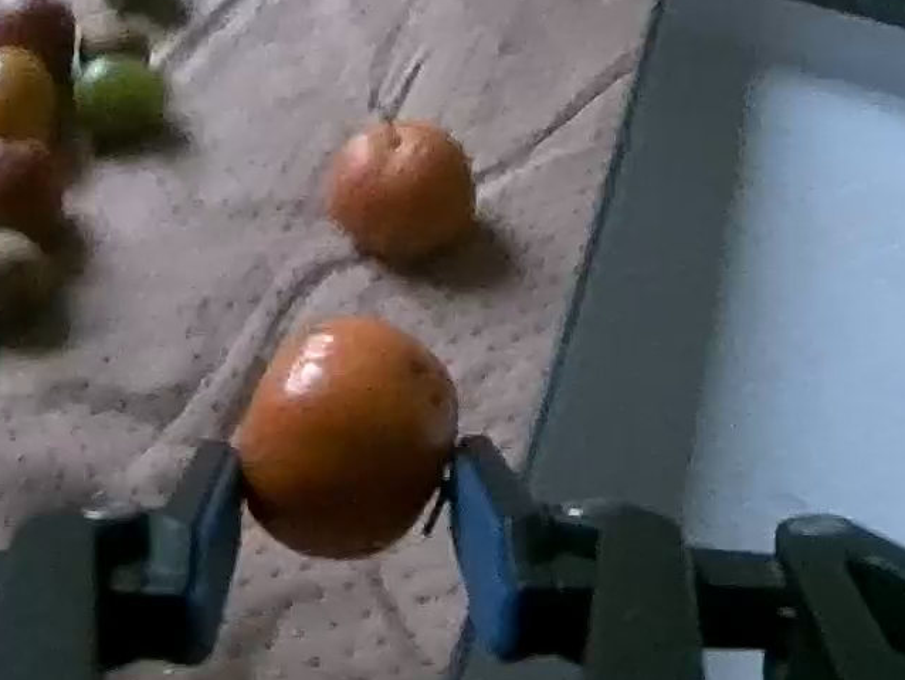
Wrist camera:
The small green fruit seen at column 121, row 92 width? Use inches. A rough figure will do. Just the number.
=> 1
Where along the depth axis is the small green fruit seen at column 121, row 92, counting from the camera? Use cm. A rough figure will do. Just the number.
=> 33
